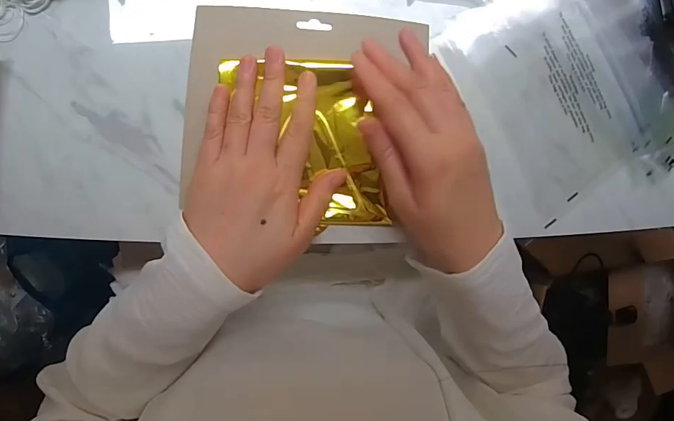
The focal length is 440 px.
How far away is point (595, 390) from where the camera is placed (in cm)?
81.4

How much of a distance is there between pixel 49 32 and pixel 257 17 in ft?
0.605

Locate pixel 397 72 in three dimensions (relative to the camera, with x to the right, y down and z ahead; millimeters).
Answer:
(42, -93, 290)

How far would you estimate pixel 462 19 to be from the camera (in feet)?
1.149

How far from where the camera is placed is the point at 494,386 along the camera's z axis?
36.3 cm

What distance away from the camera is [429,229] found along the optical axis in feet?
0.954

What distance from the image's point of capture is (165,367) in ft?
1.014

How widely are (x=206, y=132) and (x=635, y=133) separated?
42.5 cm

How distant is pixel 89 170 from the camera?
31.3 centimetres

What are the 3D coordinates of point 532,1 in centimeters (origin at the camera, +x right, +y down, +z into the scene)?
(19.1, -19.5, 35.9)

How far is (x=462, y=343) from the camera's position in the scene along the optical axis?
1.229ft

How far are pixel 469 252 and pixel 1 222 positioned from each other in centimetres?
38.1

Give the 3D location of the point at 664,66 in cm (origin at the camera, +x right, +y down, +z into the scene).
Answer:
(39.0, -15.8, 39.4)

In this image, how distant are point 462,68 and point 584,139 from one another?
146mm

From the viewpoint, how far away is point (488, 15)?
35.4 cm

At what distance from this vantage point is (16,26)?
29.0 centimetres
